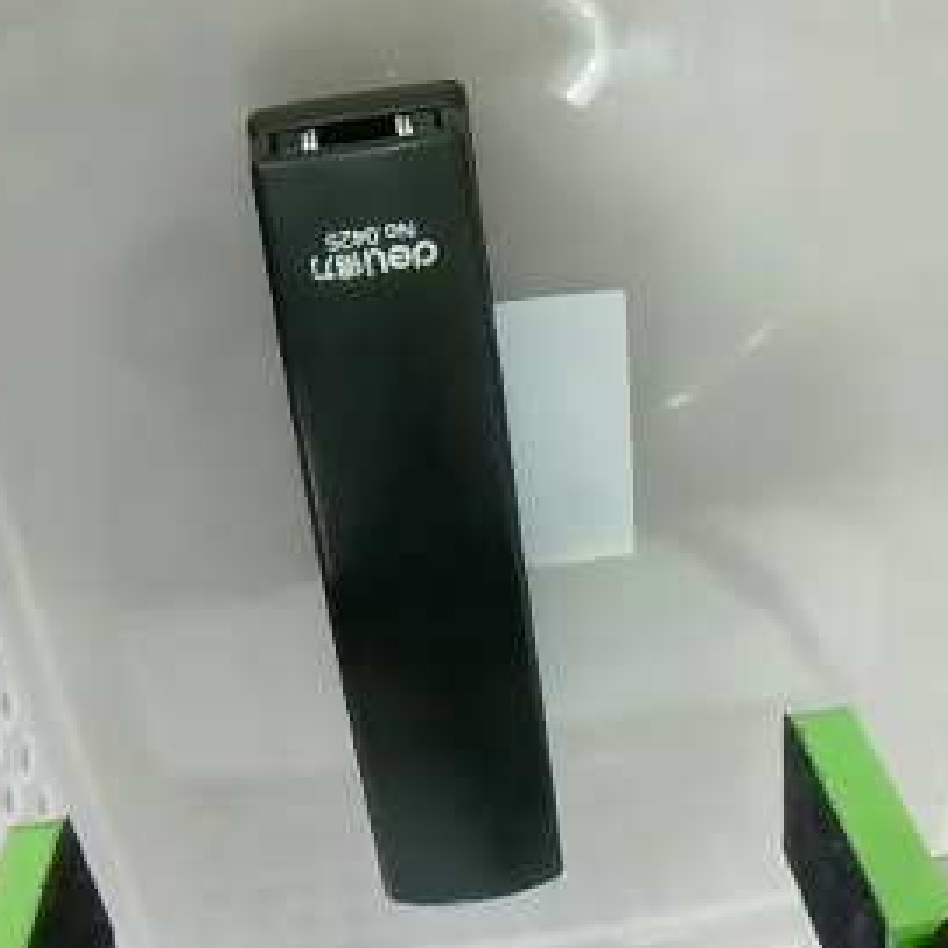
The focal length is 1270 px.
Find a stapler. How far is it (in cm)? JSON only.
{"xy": [407, 498], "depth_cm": 16.7}
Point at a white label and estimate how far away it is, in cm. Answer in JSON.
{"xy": [575, 432], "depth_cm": 21.1}
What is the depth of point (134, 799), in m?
0.240
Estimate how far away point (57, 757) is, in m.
0.230
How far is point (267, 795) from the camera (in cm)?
24.2
